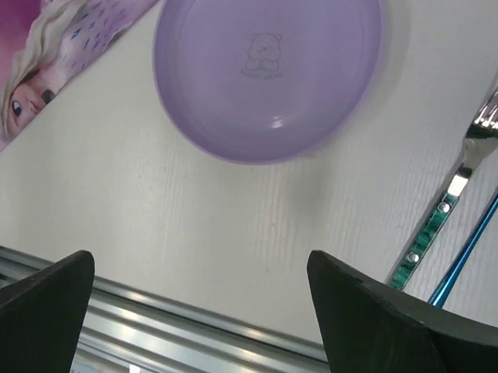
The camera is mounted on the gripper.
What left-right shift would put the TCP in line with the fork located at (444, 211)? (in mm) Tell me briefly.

194 mm right or so.

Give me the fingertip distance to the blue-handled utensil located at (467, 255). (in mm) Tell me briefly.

Approximately 253 mm.

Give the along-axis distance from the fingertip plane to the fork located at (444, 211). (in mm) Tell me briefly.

That'd be 99 mm.

